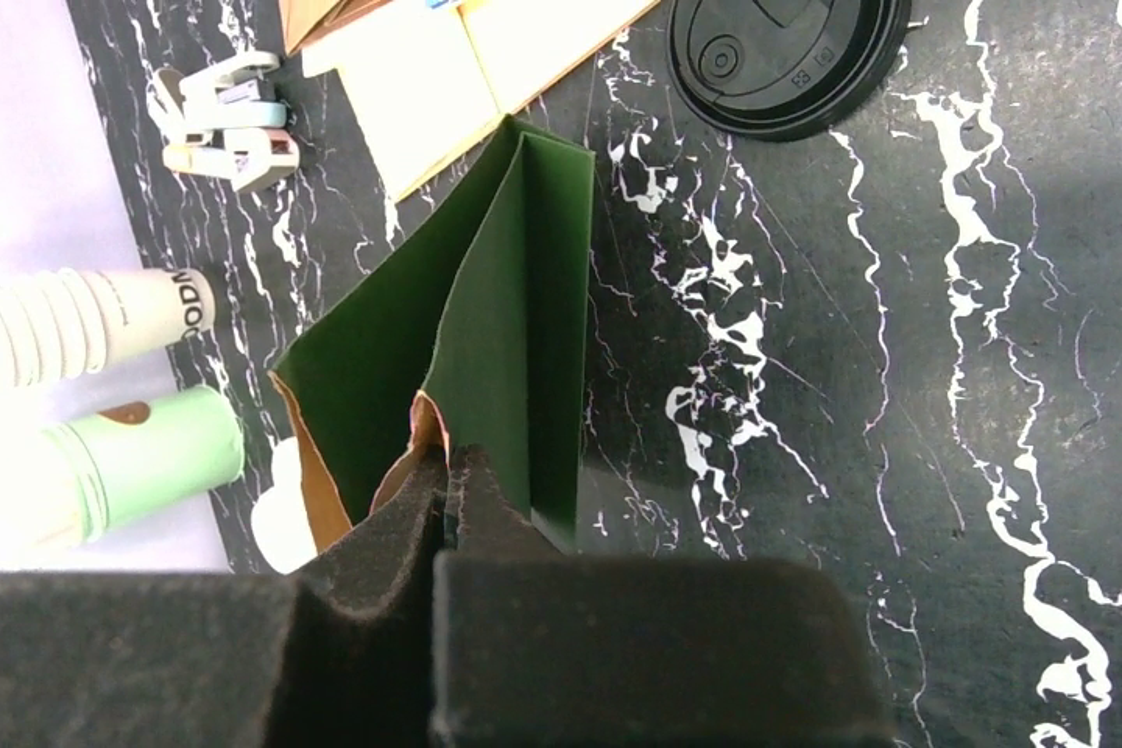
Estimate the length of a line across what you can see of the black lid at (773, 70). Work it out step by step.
Real size ≈ 8.3 cm
Edges: (672, 70), (889, 70)
Apparent size = 889 − 672 = 217 px
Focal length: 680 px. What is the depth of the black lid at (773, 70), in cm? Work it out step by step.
Depth = focal length × real size / apparent size = 680 × 8.3 / 217 = 26.0 cm
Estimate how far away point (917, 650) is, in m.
0.317
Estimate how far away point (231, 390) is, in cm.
65.7
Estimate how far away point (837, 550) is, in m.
0.329
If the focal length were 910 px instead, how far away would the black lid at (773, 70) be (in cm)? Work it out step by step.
Depth = focal length × real size / apparent size = 910 × 8.3 / 217 = 34.8 cm
